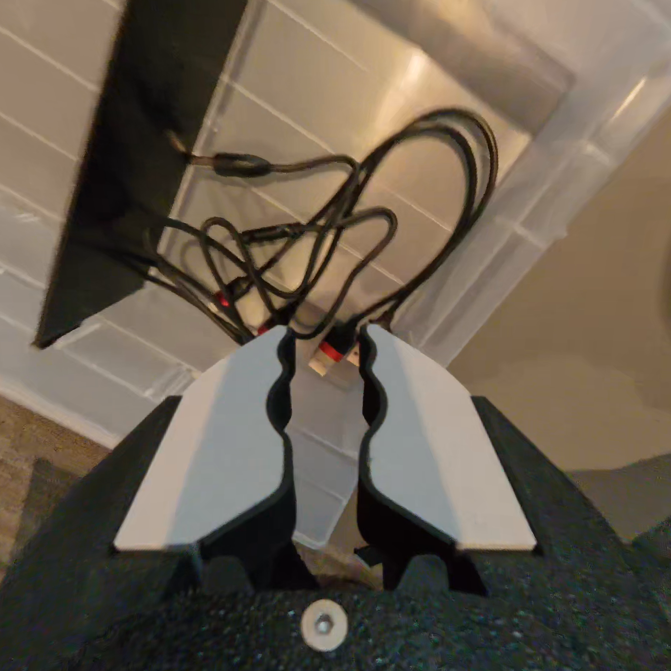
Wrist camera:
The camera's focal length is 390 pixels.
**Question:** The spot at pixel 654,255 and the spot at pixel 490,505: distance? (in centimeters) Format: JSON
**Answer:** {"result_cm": 19.3}

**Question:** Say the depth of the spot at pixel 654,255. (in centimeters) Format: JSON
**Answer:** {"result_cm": 19.4}

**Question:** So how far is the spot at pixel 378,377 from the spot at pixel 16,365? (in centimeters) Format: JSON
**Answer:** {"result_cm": 13.4}

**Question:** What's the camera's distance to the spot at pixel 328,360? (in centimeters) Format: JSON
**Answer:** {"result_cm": 22.3}

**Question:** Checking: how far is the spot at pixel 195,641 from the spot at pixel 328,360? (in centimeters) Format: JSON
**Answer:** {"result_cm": 18.1}

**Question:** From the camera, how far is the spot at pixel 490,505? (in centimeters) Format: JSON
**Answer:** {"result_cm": 6.6}

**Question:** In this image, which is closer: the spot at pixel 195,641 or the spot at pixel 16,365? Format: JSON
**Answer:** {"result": "spot at pixel 195,641"}

